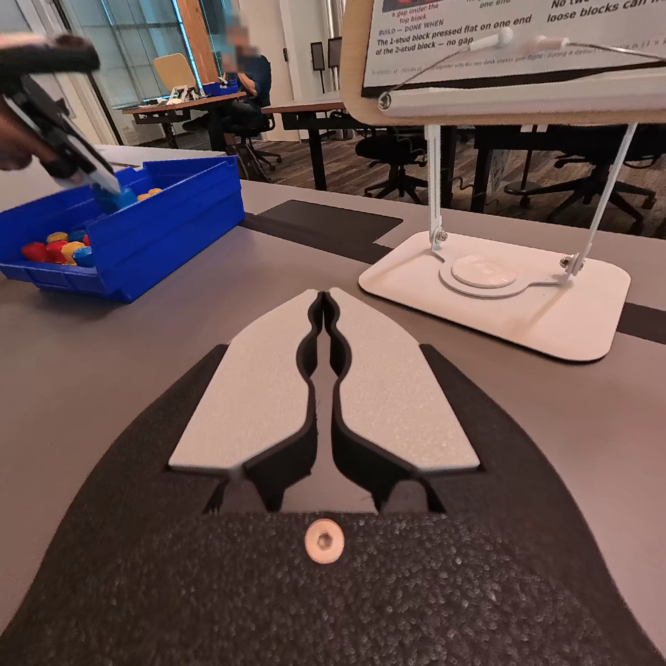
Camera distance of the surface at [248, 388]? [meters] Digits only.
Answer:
0.081
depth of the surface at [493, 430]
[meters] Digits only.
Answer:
0.073
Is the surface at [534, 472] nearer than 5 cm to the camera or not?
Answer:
no
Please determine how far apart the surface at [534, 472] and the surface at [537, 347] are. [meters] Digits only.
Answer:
0.226
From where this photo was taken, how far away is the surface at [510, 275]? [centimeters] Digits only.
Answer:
32.3
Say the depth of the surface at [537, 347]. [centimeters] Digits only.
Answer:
25.7
